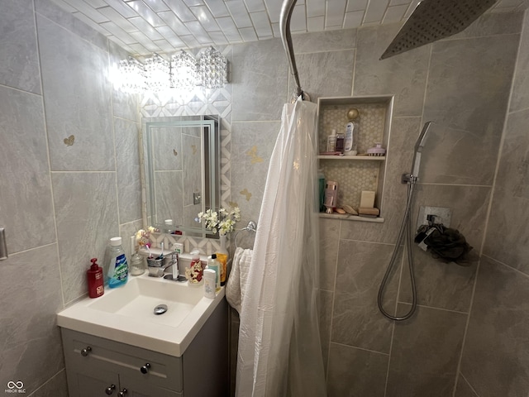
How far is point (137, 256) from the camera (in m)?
1.304
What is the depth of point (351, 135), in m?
1.059
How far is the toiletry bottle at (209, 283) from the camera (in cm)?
109.5
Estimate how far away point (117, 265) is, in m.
1.160
